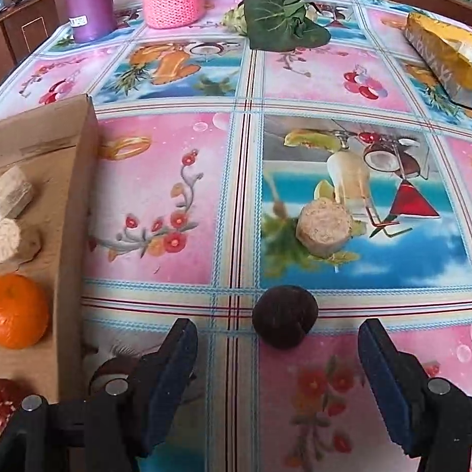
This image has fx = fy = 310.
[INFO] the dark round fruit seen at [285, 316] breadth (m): 0.024
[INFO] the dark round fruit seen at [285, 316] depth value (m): 0.120
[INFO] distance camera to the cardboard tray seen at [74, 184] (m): 0.128
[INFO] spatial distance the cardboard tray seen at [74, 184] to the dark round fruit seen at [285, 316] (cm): 11.8
